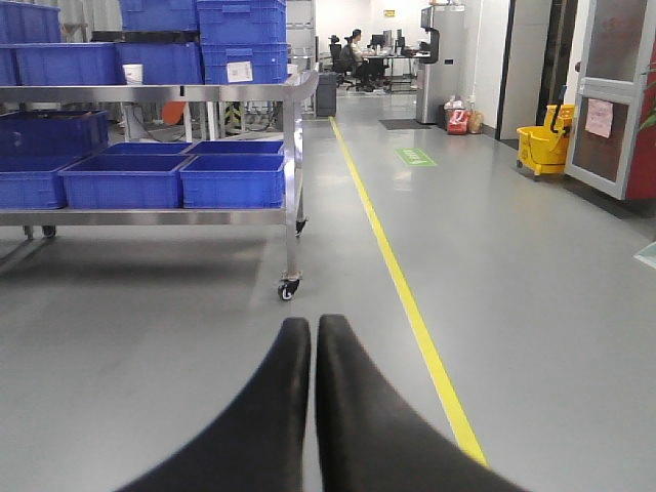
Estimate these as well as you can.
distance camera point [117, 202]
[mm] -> 2009 mm, roughly.
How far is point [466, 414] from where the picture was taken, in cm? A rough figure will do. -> Its depth is about 146 cm.
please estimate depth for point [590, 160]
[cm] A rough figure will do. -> I'd say 325 cm.
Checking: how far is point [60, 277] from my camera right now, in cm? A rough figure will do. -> Depth: 229 cm.
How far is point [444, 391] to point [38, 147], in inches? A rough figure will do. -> It's about 76 in.
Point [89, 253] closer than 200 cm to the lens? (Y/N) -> N
